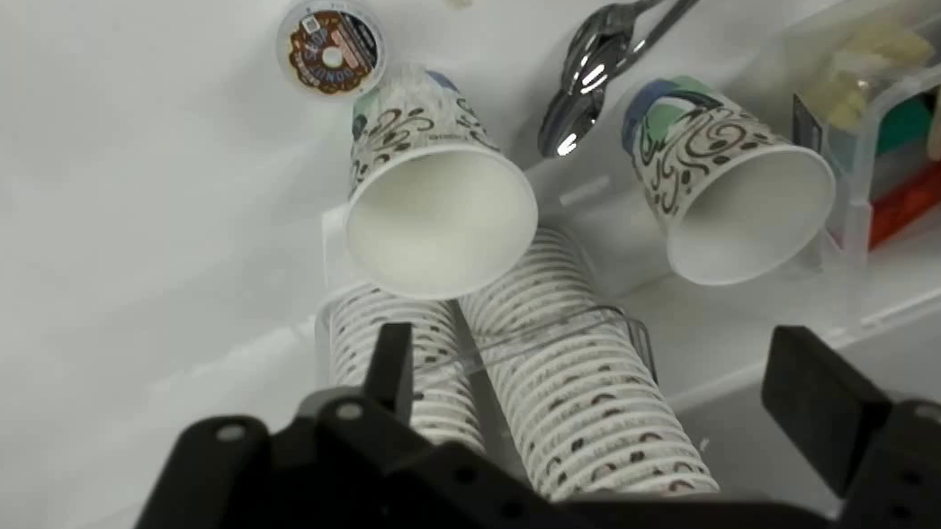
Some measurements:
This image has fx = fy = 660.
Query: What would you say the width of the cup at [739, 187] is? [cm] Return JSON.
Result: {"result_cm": 8.2}
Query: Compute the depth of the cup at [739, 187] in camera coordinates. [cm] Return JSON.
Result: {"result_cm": 34.6}
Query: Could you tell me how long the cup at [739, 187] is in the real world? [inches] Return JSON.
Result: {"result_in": 4.6}
